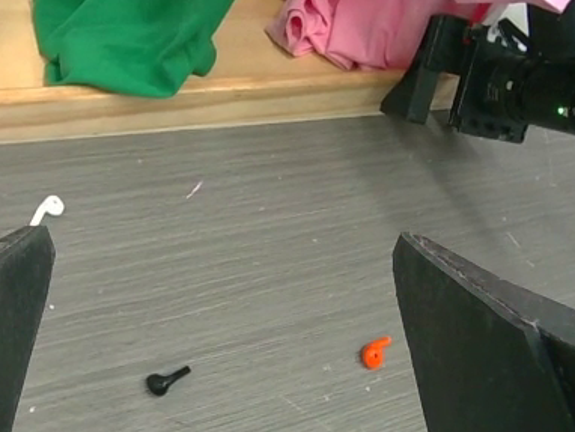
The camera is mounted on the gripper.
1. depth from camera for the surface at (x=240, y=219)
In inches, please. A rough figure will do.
20 inches
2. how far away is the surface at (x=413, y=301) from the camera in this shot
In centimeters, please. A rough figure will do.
14 centimeters
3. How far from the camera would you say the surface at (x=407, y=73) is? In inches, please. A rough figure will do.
23 inches
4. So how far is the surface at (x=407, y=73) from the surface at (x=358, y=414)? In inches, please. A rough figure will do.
12 inches
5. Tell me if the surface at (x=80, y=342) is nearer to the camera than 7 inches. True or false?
false
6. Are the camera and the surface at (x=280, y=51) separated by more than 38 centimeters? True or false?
true
